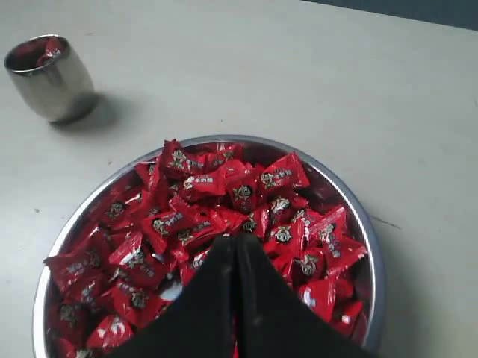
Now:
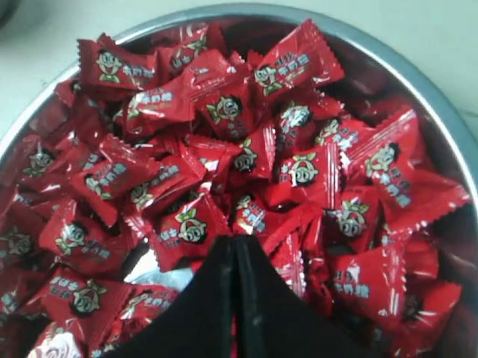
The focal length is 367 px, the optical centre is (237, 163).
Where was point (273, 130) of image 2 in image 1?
[267, 210]
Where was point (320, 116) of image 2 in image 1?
[294, 206]
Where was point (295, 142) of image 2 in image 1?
[279, 219]
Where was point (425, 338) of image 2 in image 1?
[343, 329]
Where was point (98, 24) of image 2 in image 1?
[154, 130]
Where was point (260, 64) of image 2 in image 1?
[264, 171]
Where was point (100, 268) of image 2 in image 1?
[146, 283]
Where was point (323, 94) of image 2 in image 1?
[297, 194]
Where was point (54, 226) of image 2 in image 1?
[125, 249]
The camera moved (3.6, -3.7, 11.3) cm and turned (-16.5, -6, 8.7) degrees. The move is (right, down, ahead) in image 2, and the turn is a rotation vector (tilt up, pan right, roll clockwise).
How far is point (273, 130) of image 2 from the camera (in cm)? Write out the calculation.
Same point in image 1: (267, 210)
Lens distortion: small
Without the rotation = (267, 210) rotated by (16.5, 6, -8.7) degrees = (305, 96)
Parallax in y = 96 − 130 = -34 px
Pixels from centre = 96 − 163 = -67 px
Depth = (focal length × move down − pixels from centre × move ahead) / parallax = (367 × (-3.7) − (-67) × 11.3) / (-34) = (-1357.9 − (-757.1)) / (-34) = -600.8 / (-34) = 17.7 cm
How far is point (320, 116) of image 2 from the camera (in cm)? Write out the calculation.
Same point in image 1: (294, 206)
Lens distortion: small
Without the rotation = (294, 206) rotated by (16.5, 6, -8.7) degrees = (333, 87)
Parallax in y = 87 − 116 = -29 px
Pixels from centre = 87 − 163 = -76 px
Depth = (focal length × move down − pixels from centre × move ahead) / parallax = (367 × (-3.7) − (-76) × 11.3) / (-29) = (-1357.9 − (-858.8)) / (-29) = -499.1 / (-29) = 17.2 cm
